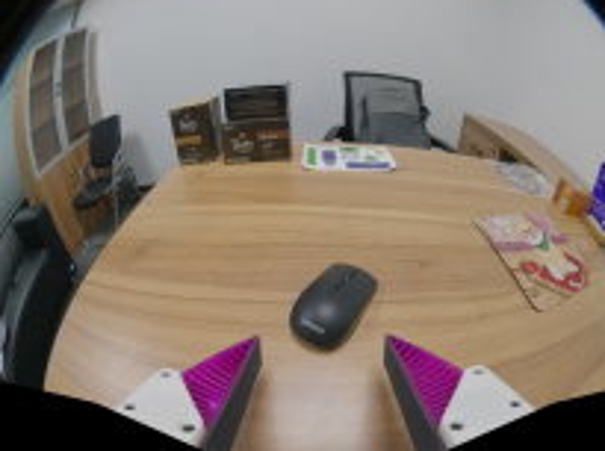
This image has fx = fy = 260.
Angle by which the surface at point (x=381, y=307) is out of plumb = 90 deg
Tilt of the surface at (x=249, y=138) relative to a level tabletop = 86 deg
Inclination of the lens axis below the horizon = 38 deg
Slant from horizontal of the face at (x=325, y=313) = 10 deg
